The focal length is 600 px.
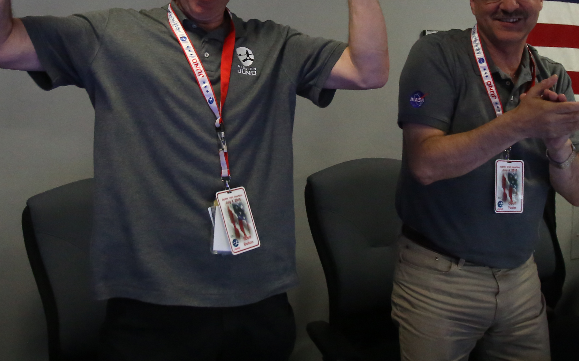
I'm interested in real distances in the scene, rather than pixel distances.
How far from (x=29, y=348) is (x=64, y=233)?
888mm

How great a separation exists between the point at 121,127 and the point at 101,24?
0.78 ft

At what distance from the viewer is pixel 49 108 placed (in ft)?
7.62

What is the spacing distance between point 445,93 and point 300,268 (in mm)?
1429

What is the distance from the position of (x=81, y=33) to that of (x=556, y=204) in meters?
2.68

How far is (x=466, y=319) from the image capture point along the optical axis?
1504mm

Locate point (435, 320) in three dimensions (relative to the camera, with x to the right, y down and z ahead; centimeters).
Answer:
(36, 34, 151)

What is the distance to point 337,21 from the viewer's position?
103 inches

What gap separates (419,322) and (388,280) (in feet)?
1.77

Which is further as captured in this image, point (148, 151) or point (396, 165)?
point (396, 165)

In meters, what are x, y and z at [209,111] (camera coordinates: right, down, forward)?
(-0.17, -0.16, 1.30)

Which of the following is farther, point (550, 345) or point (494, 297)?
point (550, 345)

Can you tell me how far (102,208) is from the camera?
1.29 m

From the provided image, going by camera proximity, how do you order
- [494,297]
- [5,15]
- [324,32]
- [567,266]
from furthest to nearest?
[567,266], [324,32], [494,297], [5,15]

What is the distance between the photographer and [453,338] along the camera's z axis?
1.51 meters

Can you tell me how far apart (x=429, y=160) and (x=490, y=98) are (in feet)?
0.87

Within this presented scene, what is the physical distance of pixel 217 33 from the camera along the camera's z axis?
4.54 feet

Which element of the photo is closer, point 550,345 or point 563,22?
point 550,345

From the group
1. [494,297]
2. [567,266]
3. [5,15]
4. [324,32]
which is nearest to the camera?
[5,15]

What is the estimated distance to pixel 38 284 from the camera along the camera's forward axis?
66.1 inches

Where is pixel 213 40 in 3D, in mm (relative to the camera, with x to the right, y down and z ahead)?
(-177, -330, 1371)

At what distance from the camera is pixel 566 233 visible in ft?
10.6

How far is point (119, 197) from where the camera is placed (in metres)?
1.28
